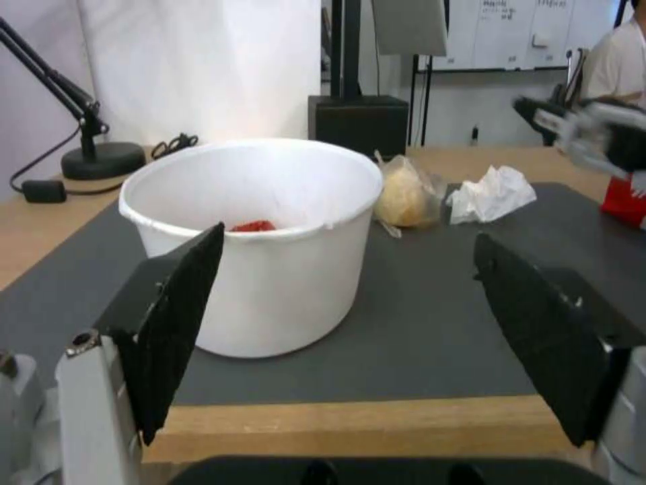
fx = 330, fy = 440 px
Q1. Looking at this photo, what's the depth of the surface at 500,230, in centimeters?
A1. 43 cm

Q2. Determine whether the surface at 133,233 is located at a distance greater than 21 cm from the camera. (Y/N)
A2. Y

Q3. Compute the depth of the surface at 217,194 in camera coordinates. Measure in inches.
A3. 15 in

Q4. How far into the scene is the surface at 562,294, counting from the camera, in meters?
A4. 0.09 m

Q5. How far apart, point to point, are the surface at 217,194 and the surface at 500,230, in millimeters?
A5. 364 mm

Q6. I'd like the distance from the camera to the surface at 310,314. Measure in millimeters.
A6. 256 mm

